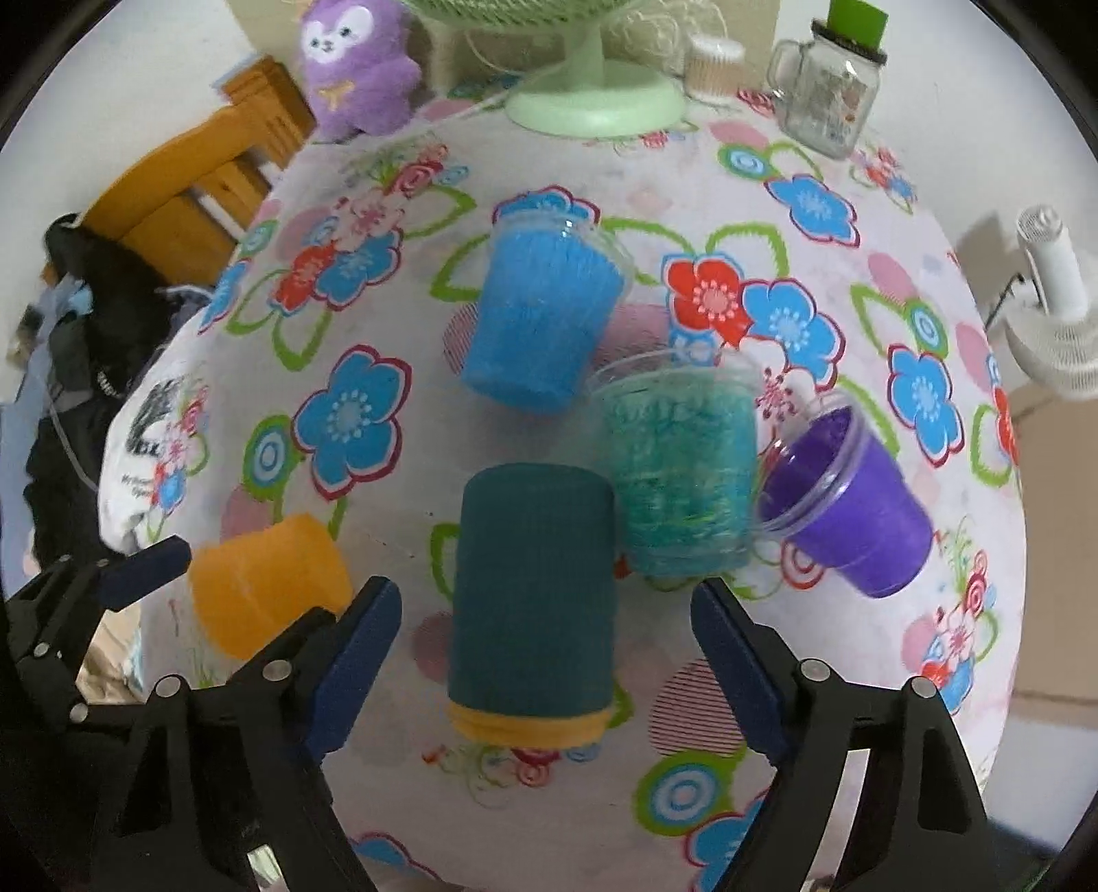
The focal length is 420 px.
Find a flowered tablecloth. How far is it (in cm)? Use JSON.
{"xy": [788, 205], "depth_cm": 23.9}
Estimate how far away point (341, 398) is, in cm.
23.7
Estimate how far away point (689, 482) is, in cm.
14.4
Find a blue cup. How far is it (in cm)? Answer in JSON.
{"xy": [541, 316], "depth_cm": 17.0}
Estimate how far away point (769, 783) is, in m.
0.155
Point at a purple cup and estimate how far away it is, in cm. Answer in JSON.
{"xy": [847, 500], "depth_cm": 12.6}
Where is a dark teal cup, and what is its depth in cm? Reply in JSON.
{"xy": [532, 597], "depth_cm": 14.4}
